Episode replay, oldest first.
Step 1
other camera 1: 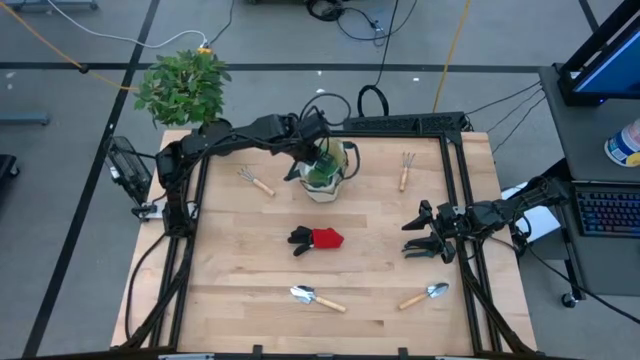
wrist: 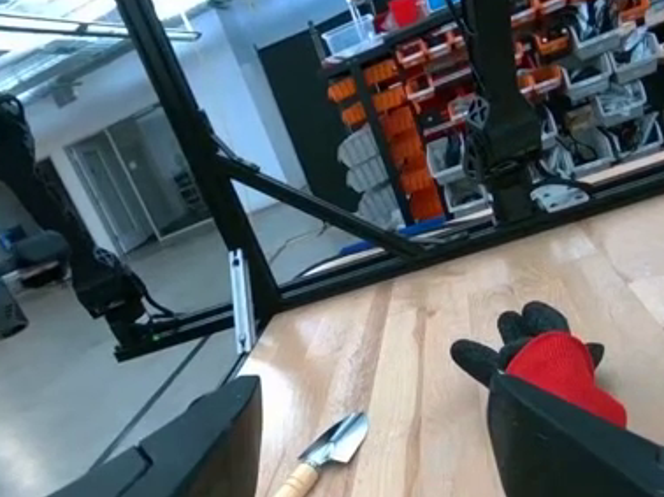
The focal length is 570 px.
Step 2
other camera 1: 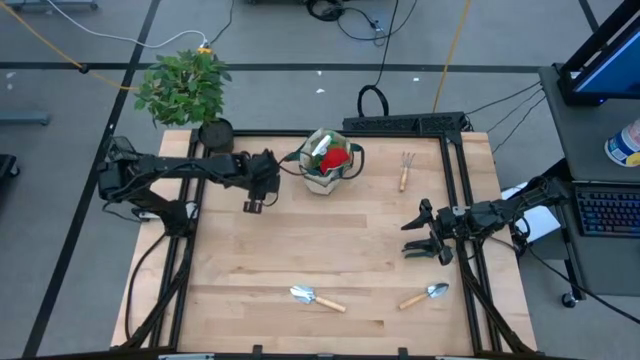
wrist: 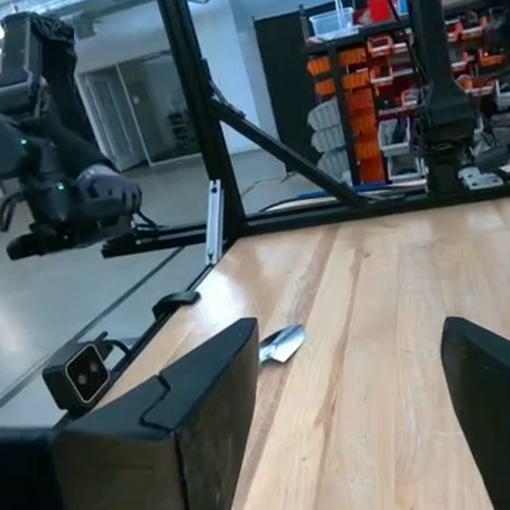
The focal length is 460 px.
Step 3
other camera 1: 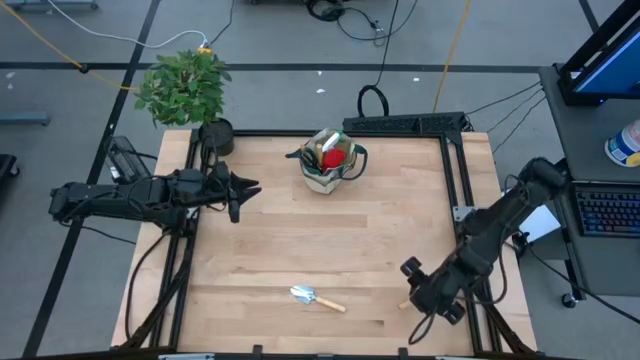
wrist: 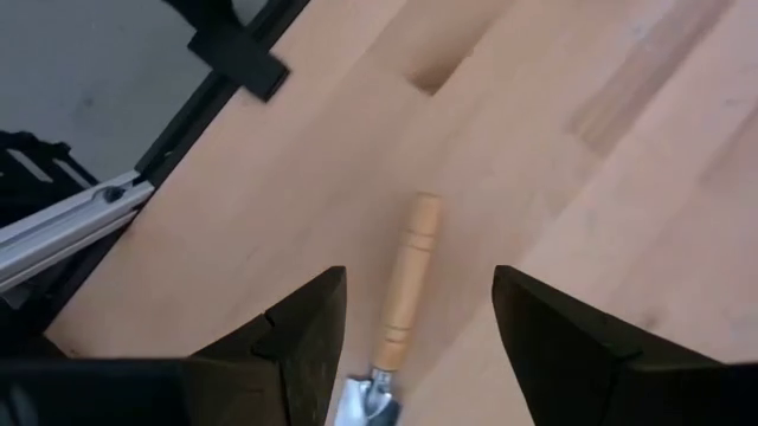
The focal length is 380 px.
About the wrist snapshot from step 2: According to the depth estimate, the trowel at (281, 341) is 46 centimetres from the camera.
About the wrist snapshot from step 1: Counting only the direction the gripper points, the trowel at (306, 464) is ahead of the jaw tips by 26 centimetres.
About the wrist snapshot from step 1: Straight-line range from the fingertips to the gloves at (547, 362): 25 centimetres.
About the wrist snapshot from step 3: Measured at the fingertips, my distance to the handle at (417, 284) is 10 centimetres.
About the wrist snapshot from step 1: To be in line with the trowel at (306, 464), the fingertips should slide 2 centimetres left.
